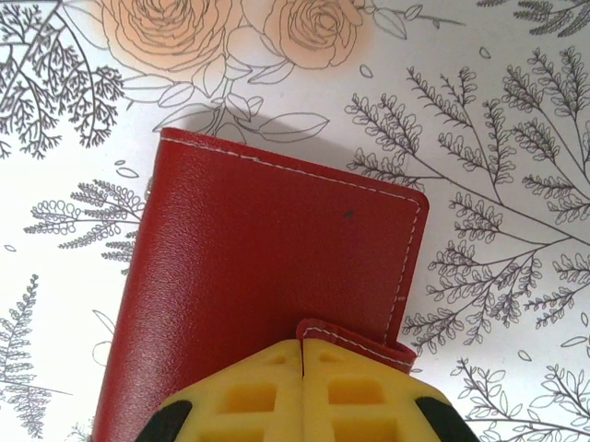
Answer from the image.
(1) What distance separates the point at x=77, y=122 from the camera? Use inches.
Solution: The scene depth at the point at x=77, y=122 is 4.0 inches.
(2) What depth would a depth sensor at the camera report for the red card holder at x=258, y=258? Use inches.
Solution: From the lens, the red card holder at x=258, y=258 is about 3.6 inches away.
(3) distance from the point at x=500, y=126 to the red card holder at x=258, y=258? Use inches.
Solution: The real-world distance between the point at x=500, y=126 and the red card holder at x=258, y=258 is approximately 3.4 inches.
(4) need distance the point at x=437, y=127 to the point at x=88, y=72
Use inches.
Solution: As the crow flies, the point at x=437, y=127 to the point at x=88, y=72 is 4.0 inches.
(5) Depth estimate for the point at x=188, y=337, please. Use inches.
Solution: In this image, the depth of the point at x=188, y=337 is roughly 3.6 inches.
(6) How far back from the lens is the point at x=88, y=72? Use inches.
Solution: The range from the camera to the point at x=88, y=72 is 3.9 inches.
